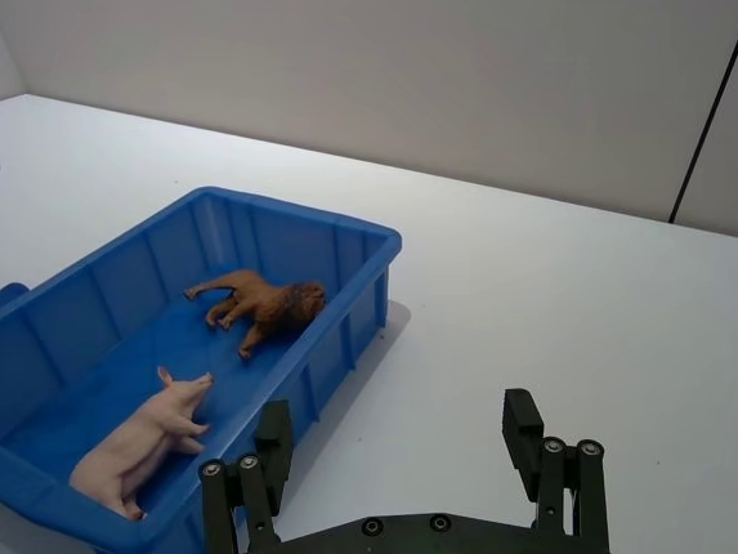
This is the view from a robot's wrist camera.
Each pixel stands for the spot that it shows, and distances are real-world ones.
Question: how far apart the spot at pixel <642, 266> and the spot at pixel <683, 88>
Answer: About 155 millimetres.

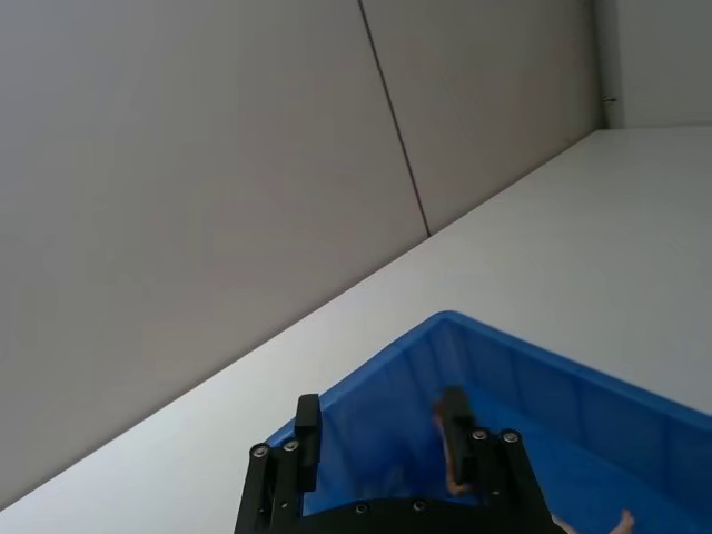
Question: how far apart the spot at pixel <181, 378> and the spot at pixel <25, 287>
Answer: About 173 millimetres.

